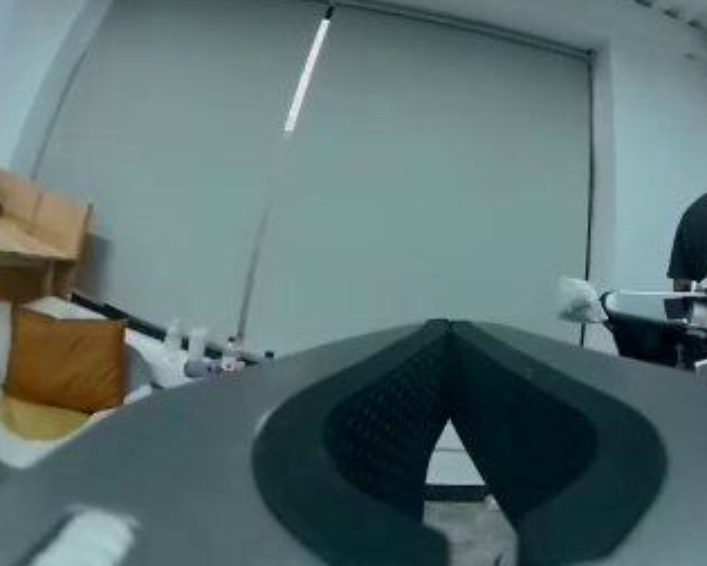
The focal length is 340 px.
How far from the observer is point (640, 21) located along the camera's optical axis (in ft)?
3.894

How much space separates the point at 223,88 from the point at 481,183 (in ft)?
5.232

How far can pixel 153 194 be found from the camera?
1.845 meters

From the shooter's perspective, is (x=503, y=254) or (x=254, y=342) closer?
(x=503, y=254)

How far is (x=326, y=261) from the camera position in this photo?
68.86 inches

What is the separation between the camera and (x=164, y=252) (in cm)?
184.8

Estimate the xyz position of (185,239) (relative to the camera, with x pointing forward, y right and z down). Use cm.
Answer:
(183.0, -90.5, -19.0)

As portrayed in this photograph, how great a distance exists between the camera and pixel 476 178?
1.640 metres

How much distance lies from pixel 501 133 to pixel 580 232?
72.8 cm

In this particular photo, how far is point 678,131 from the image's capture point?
1287 mm

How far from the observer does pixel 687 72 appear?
123.6cm

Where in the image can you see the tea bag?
(577,299)

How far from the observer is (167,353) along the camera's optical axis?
173.4 centimetres

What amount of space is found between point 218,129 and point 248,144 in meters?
0.214

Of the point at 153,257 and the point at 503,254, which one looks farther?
the point at 153,257

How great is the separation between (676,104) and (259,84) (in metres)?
2.640

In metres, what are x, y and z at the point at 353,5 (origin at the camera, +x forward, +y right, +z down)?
(1.655, -0.096, -1.679)
